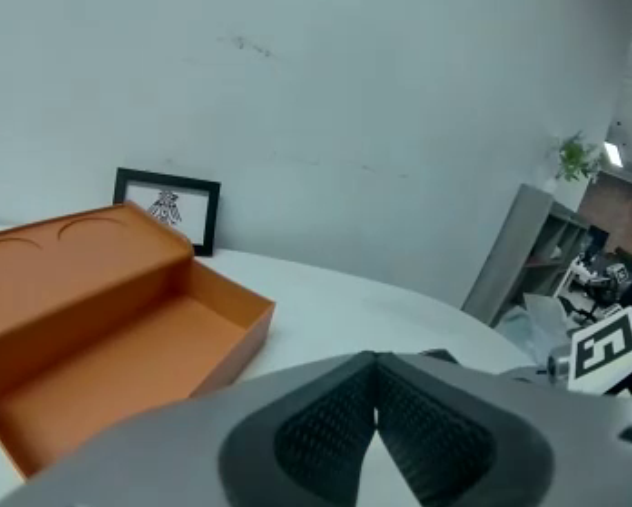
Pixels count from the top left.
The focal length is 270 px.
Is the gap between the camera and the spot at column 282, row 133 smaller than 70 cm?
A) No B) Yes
B
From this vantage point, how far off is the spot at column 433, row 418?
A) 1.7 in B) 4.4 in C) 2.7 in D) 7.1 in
C
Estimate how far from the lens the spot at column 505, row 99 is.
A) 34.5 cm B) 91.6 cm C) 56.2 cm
C
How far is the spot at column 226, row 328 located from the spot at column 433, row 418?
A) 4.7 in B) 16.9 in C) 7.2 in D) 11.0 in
D
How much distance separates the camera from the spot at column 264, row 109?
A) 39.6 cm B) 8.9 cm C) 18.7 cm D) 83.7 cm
A
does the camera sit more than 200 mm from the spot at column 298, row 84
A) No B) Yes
B
